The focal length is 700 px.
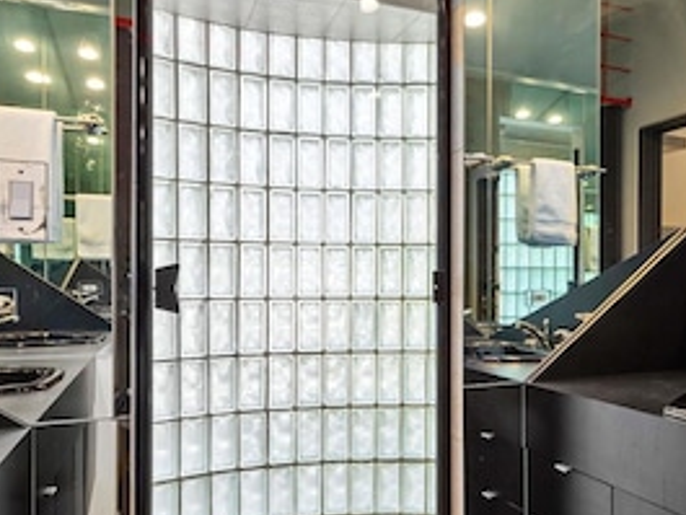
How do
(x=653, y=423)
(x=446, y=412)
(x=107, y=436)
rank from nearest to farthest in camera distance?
(x=653, y=423), (x=107, y=436), (x=446, y=412)

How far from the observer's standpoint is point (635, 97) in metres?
2.05

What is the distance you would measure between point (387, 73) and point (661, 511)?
64.7 inches

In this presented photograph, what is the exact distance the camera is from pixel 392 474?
2444mm

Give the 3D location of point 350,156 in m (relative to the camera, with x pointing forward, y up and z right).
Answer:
(2.41, 0.33, 0.05)

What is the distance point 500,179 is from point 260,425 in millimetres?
1152

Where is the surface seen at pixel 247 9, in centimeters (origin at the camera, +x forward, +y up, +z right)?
(229, 75, -26)

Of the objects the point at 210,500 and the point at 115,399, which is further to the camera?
the point at 210,500

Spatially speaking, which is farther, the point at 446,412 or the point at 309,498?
the point at 309,498

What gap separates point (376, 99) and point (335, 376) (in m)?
0.96

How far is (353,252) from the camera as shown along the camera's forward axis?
2388 millimetres

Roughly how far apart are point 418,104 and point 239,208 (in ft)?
2.24

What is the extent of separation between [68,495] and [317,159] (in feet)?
4.12

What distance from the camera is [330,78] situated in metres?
2.42

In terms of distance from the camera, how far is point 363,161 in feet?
7.92

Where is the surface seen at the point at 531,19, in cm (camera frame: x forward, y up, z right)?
(211, 72, 59)

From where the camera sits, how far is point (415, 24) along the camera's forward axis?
228 cm

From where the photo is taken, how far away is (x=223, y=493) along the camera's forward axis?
7.83 feet

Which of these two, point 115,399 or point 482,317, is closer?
point 115,399

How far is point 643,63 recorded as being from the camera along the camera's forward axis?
2.05 metres

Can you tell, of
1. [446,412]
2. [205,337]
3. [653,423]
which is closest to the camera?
[653,423]

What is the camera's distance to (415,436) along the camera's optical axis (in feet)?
7.89

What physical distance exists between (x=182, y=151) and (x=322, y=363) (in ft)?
2.66
